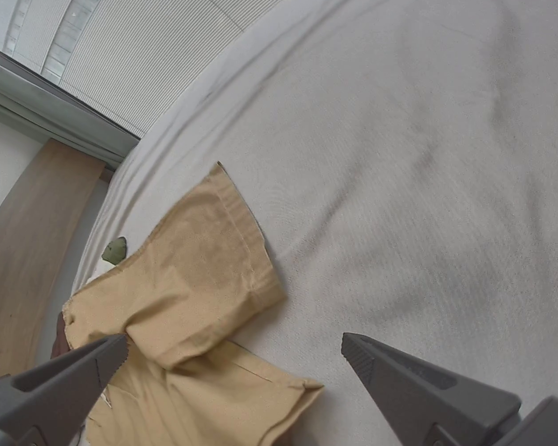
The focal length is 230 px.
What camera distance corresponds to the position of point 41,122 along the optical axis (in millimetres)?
750

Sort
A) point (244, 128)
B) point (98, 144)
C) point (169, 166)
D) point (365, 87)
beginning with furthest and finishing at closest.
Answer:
1. point (98, 144)
2. point (169, 166)
3. point (244, 128)
4. point (365, 87)

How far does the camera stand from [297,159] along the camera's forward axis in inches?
8.98

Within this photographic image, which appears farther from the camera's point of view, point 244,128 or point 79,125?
point 79,125

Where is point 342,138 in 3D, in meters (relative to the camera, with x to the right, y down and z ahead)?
(0.059, -0.075, 0.203)

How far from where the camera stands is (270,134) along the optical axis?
0.278 metres

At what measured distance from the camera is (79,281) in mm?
675

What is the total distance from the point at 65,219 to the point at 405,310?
130.2 centimetres

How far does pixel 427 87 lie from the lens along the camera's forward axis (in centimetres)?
16.6

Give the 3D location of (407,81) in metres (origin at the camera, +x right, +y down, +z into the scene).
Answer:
(0.122, -0.126, 0.181)

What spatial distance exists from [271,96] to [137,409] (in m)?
0.474

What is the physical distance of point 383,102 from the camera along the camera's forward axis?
7.46 inches

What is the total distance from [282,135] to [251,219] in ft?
0.363

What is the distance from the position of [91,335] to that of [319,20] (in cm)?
64.1

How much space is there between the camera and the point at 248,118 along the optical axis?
334mm

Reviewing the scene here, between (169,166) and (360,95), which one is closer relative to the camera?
(360,95)

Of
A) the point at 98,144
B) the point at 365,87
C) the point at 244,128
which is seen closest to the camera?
the point at 365,87

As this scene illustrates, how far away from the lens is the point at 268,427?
107 mm

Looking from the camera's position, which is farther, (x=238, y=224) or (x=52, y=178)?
(x=52, y=178)

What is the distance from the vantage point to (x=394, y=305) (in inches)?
4.84

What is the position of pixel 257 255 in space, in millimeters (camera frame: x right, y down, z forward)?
(-18, 28, 193)

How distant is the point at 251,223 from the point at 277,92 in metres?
0.215

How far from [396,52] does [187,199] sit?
336 millimetres
